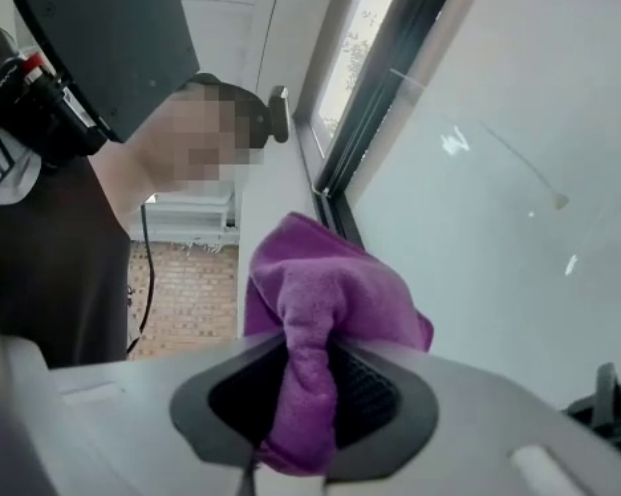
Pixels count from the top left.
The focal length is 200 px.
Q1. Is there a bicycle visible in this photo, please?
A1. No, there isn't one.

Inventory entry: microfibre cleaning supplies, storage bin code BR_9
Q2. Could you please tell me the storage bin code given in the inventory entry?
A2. BR_9

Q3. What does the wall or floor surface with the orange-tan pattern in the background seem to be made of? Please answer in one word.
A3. Brick

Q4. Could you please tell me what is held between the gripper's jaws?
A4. A purple cloth

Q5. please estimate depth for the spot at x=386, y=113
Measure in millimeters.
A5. 483 mm

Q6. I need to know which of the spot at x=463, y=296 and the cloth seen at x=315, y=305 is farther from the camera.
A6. The spot at x=463, y=296

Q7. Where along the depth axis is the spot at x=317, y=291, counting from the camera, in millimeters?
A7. 97 mm

